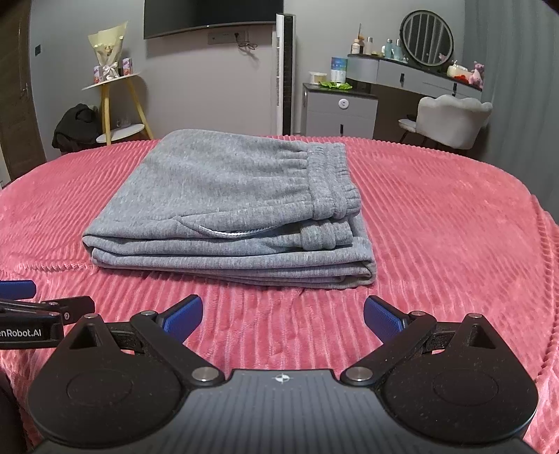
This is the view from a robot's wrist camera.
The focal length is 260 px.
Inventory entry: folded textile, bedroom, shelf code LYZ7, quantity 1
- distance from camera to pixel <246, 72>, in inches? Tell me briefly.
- 58.3in, roughly.
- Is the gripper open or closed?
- The gripper is open.
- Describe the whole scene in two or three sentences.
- A folded grey cloth item lies on a bed with a pinkish-red cover, in front of a black gripper with blue pads. Behind the bed are a small round side table, a wall-mounted screen, and a grey vanity with a round mirror and a pale chair. A grey curtain hangs on the right and a dark door stands on the left.
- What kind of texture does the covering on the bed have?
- Fine, crinkled lines
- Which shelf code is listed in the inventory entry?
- LYZ7
